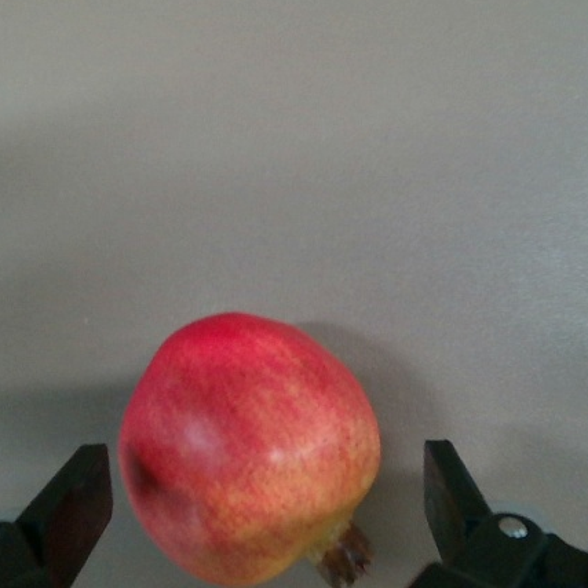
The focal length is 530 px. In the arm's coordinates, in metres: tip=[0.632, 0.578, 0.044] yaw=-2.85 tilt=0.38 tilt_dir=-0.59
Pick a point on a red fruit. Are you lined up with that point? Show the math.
Red fruit: pixel (251, 448)
Going straight down, the gripper lands at: (268, 453)
Offset right in the image ≈ 0.005 m, ignoring height (the point only appears left of the landing spot because of the viewpoint)
Offset up in the image ≈ 0.007 m
Image right, in the arm's axes = (cos(yaw), sin(yaw)) = (cos(-2.85), sin(-2.85)) = (-0.958, -0.287)
Image up, in the arm's axes = (-sin(yaw), cos(yaw)) = (0.287, -0.958)
Move = offset right × image right + offset up × image up = 0.005 × (-0.958, -0.287) + 0.007 × (0.287, -0.958) = (-0.003, -0.008) m
Target = tip + move = (0.632, 0.578) + (-0.003, -0.008) = (0.629, 0.570) m
Distance to move = √((-0.003)² + (-0.008)²) = 0.009 m
Lined up (within 0.02 m)? 0.009 < 0.02, so yes
